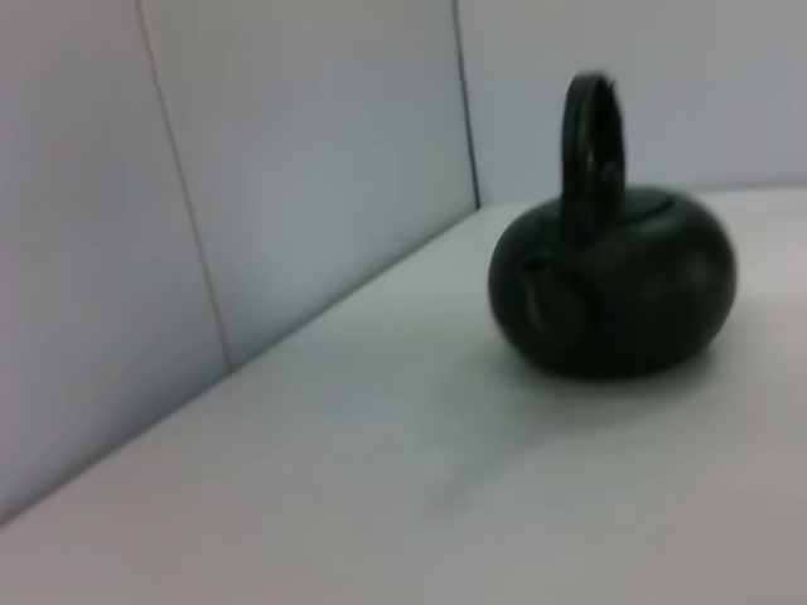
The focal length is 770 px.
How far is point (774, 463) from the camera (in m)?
0.327
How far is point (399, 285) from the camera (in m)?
0.643
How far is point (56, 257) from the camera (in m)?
0.427
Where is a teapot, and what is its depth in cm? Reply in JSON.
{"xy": [612, 296], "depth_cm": 38.0}
